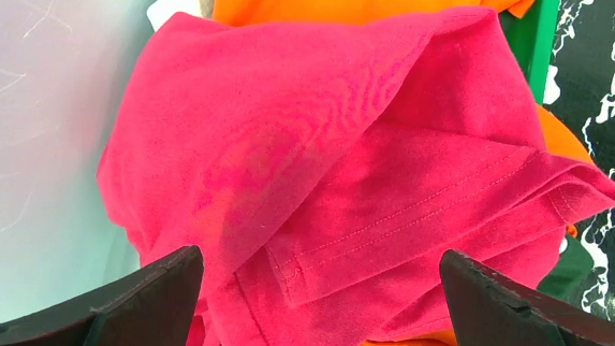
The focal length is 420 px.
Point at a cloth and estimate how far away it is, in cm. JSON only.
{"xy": [323, 157], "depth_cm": 16.5}
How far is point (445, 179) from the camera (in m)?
0.185
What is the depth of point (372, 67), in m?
0.159
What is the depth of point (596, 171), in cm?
16.3
